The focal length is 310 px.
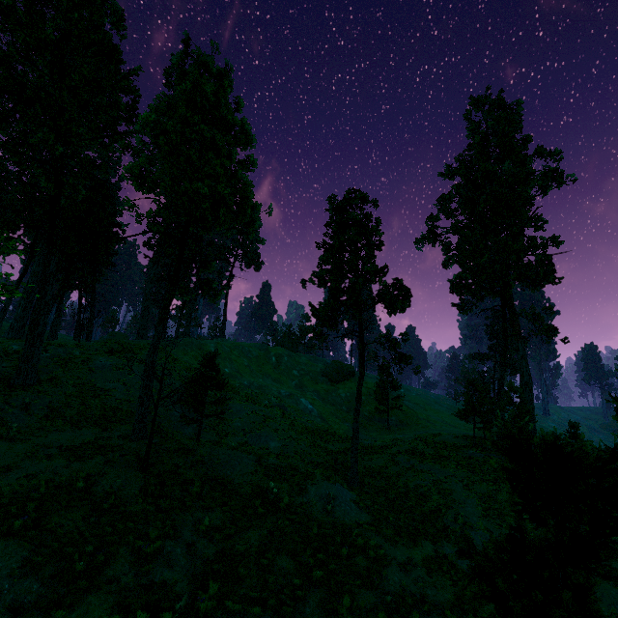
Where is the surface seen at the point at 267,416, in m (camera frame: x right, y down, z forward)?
(-4.15, 10.89, 31.25)

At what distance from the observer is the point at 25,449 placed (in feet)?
42.7

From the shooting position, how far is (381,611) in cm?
915

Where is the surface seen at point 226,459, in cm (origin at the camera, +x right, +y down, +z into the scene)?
(-406, 739, 1520)

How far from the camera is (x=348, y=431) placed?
3875cm

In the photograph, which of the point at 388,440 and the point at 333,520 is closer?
the point at 333,520

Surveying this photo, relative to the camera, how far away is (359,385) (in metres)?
24.7

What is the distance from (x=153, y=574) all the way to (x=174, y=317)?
76532 mm

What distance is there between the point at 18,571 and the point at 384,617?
31.7 ft

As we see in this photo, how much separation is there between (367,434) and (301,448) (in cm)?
1419

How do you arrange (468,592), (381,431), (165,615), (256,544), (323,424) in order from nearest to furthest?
(468,592), (165,615), (256,544), (323,424), (381,431)

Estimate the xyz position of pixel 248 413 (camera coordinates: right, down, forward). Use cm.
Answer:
(-591, 1026, 3025)

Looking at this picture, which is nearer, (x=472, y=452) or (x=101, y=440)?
(x=101, y=440)

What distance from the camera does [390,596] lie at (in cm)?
998

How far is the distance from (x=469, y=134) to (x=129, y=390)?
164ft

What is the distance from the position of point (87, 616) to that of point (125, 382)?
19.7 m

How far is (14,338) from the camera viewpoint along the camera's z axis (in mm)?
31656

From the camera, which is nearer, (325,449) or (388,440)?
(325,449)

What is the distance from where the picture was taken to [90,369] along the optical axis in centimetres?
2497

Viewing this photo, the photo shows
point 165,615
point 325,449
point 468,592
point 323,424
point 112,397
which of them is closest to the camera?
point 468,592

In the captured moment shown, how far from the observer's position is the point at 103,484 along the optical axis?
1087cm

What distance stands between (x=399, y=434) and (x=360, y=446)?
842cm

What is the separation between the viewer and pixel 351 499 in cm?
1524
